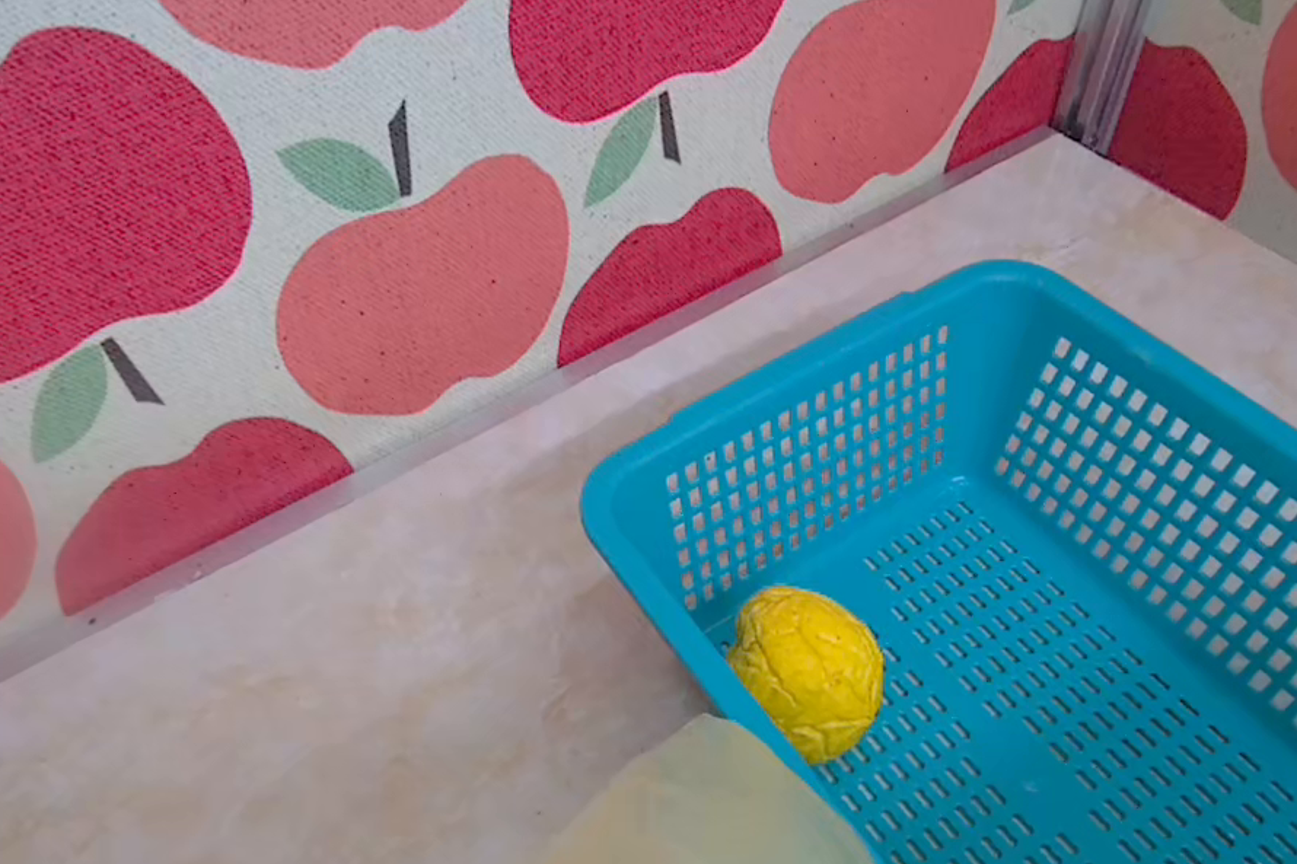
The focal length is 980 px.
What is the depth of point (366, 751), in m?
0.48
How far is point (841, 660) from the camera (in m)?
0.41
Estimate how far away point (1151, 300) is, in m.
0.60
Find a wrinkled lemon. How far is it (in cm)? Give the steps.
Location: (810, 660)
Opposite edges: (755, 594), (866, 730)
Apparent size = √((866 − 755)² + (730 − 594)²) = 176 px
Real size ≈ 7.0 cm
Distance = focal length × real size / apparent size = 980 × 7.0 / 176 = 39.0 cm
